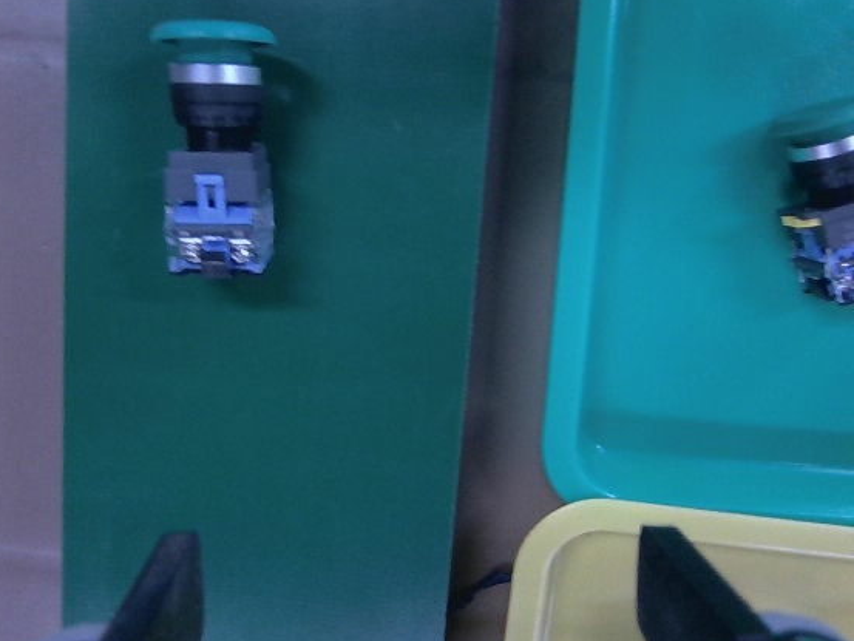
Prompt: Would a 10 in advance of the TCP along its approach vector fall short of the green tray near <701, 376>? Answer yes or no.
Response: No

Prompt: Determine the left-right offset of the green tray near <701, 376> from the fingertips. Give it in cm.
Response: Right 13.9 cm

